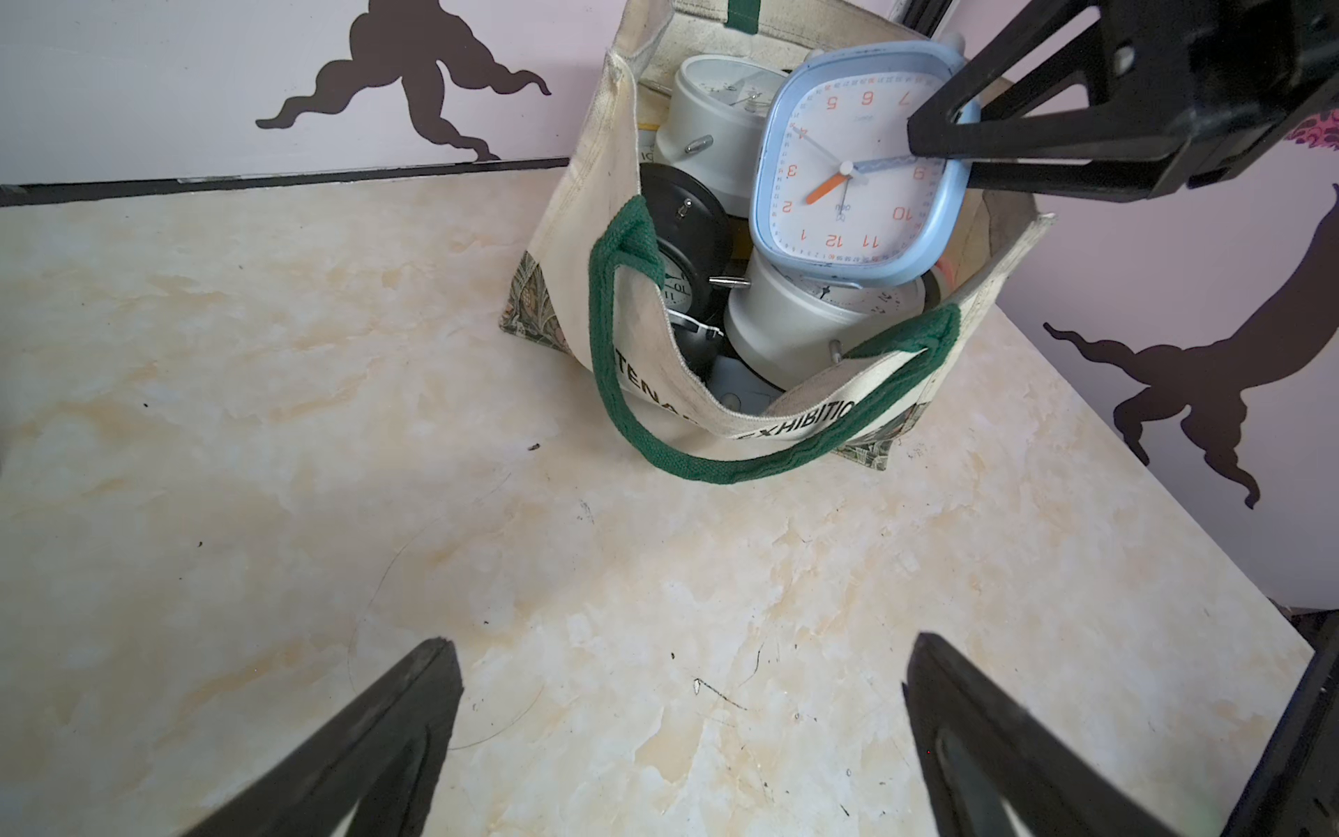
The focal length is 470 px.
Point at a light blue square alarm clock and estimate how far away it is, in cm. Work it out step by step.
Pixel: (853, 216)
Edge pixels: (762, 143), (967, 177)
Size in the image = √((967 − 762)² + (177 − 143)²) = 208 px
Real size ≈ 9.6 cm
Distance from the camera = focal length × real size ÷ size in the image = 470 × 9.6 ÷ 208 = 21.7 cm
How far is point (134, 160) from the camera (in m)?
0.37
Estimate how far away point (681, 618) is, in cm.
29.9
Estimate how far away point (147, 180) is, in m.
0.39
